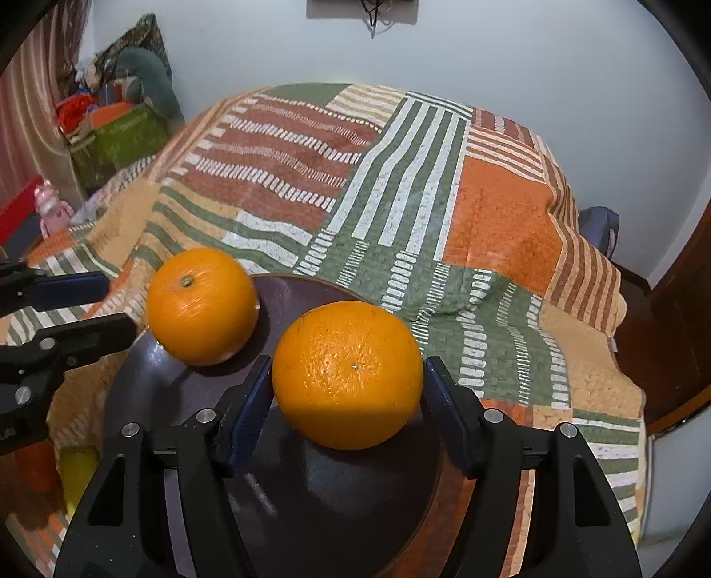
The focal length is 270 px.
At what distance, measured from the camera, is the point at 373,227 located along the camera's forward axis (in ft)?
0.760

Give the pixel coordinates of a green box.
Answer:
[116, 138]

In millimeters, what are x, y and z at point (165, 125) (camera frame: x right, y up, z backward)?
(-966, 900, -1013)

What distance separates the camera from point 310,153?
0.263m

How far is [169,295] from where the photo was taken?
11.8 cm

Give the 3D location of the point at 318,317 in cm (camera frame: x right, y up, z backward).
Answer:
(-1.2, -0.9, -11.0)

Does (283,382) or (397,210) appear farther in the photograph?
(397,210)

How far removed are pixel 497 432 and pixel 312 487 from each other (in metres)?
0.088

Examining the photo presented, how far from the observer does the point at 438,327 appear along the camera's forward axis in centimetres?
17.1

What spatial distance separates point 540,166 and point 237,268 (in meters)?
0.391

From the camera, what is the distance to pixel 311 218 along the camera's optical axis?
0.776ft

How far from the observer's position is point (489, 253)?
199 millimetres

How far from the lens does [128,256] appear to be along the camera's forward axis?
0.216 metres

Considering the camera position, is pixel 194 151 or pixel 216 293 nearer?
pixel 216 293

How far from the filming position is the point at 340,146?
278mm

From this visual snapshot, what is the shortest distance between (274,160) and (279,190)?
37 millimetres

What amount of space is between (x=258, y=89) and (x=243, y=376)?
1.346 feet

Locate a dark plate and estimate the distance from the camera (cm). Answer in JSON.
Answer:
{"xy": [178, 400], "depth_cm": 13.1}

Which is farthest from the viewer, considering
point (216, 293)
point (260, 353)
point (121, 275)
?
point (121, 275)

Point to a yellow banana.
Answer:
(77,471)
